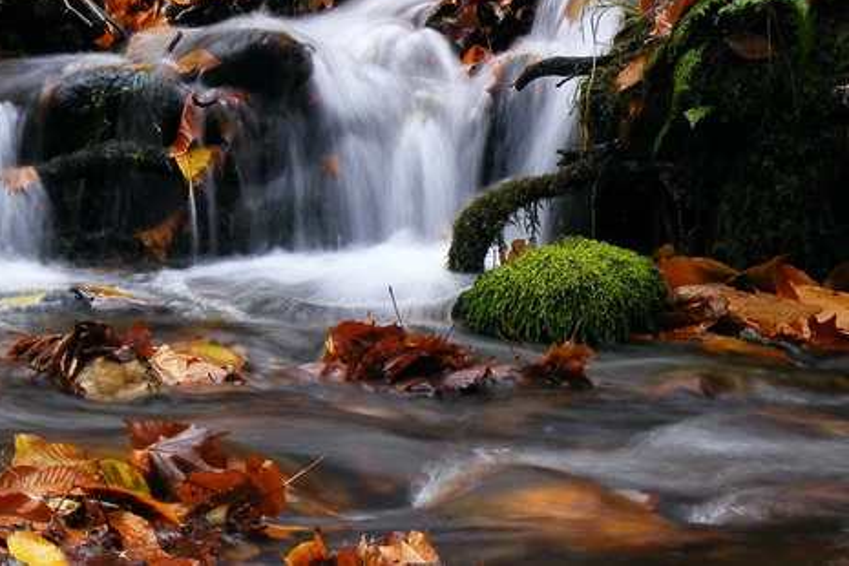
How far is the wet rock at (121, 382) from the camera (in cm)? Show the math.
Edge pixels: (75, 377), (159, 384)
True size ≈ 19.7 cm
Size in the image = √((159 - 75)² + (384 - 377)²) = 84 px
Focal length ≈ 1330 px
Distance from the camera = focal length × true size / size in the image = 1330 × 19.7 / 84 = 311.9 cm
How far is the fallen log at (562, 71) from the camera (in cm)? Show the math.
Edge pixels: (517, 77), (609, 57)
True size ≈ 32.4 cm
Size in the image = √((609 - 517)² + (77 - 57)²) = 94 px
Distance from the camera = focal length × true size / size in the image = 1330 × 32.4 / 94 = 458.4 cm
